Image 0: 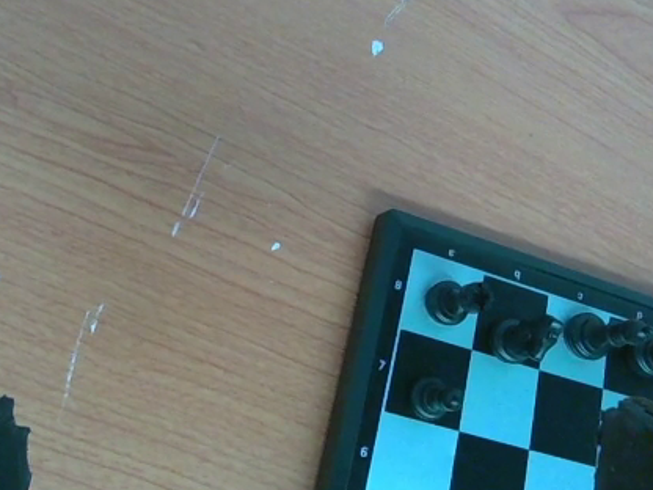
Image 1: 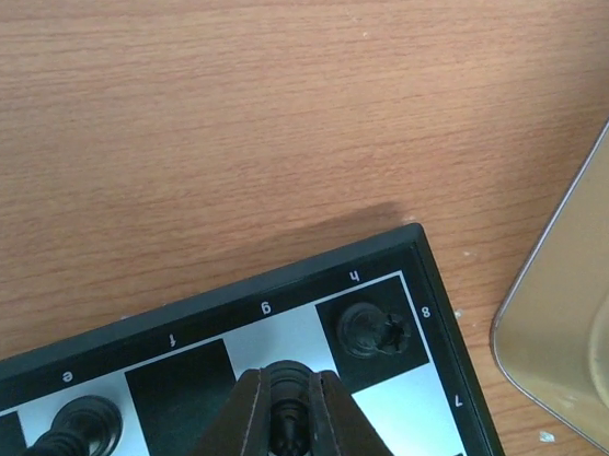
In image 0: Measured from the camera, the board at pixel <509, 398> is 9.8 in away.
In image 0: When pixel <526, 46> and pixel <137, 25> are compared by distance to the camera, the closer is pixel <137, 25>.
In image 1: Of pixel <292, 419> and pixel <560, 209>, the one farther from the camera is pixel <560, 209>.
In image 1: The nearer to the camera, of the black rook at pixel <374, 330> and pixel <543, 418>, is the black rook at pixel <374, 330>.
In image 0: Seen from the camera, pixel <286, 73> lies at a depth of 10.5 in.
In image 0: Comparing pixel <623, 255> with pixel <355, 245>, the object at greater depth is pixel <623, 255>.
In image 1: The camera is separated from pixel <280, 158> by 6.5 in.
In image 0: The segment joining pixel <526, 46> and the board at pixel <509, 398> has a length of 6.9 in.
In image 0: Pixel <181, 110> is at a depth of 9.7 in.
